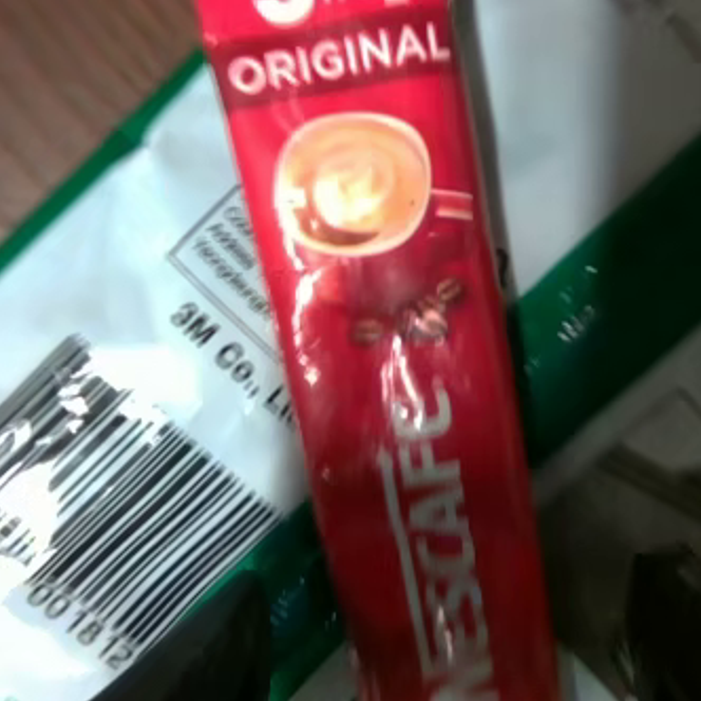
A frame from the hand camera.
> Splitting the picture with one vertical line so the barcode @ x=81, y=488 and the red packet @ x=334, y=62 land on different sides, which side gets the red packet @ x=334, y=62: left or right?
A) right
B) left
A)
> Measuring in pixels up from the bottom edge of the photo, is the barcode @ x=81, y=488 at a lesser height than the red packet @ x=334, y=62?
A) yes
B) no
A)
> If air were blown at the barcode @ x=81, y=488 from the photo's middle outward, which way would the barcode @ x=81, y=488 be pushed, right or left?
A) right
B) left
B)
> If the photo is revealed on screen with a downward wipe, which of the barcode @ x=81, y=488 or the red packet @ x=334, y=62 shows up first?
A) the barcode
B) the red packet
B)
